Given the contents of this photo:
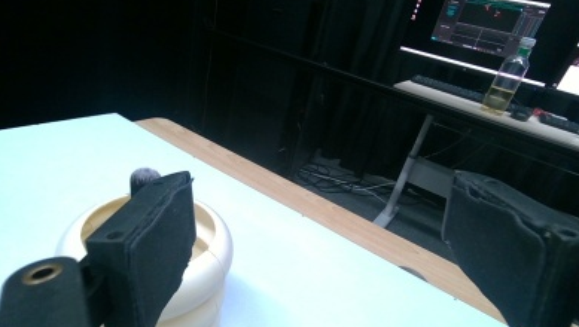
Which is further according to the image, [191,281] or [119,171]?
[119,171]

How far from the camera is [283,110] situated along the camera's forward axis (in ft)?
5.275

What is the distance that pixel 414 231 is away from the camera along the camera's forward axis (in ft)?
5.879

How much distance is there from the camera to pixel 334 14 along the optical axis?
1.445 metres

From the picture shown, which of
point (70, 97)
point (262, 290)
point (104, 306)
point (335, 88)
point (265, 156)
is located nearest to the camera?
point (104, 306)

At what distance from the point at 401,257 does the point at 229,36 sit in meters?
1.132

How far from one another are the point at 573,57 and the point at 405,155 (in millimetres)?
992

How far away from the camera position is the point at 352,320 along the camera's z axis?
0.981 feet

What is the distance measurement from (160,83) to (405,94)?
100.7 cm

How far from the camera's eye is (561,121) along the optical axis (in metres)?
1.202

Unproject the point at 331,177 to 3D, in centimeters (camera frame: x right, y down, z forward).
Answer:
(27.6, 9.4, 213.9)

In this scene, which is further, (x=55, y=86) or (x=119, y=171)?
(x=55, y=86)

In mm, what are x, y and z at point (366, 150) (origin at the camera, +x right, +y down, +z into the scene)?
(516, -84, 2156)

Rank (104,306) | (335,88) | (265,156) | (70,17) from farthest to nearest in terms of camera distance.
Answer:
(335,88)
(265,156)
(70,17)
(104,306)

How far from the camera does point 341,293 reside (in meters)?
0.326

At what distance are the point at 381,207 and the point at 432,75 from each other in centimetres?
80.1

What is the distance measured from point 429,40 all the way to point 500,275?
1586 millimetres

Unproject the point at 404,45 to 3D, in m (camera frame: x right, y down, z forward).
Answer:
(0.529, -0.545, 1.493)

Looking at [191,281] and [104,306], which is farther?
[191,281]

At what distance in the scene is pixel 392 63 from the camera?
190.5cm

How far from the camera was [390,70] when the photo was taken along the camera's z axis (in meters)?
1.920

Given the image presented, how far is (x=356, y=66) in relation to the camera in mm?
1996

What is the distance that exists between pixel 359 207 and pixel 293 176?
42.6 centimetres
